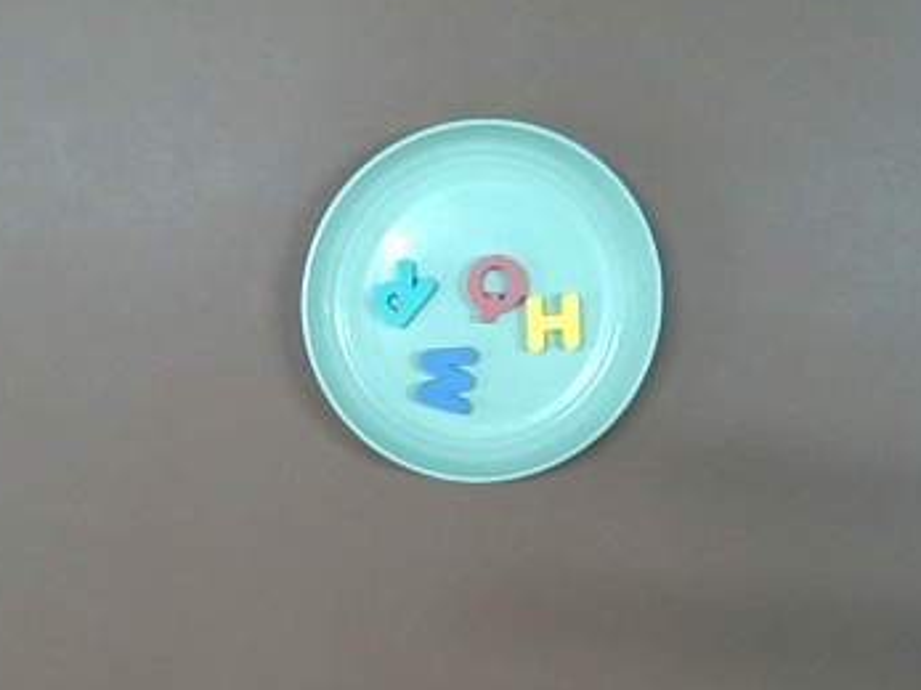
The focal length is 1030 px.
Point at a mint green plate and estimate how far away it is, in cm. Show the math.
Location: (463, 192)
Opposite edges: (481, 120), (481, 481)
Apparent span = 481 - 120 = 361 px
True span ≈ 20.0 cm
Depth = focal length × true span / apparent span = 1030 × 20.0 / 361 = 57.1 cm
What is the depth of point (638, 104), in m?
0.57
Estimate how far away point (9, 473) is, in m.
0.64
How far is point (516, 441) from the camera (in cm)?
59.9
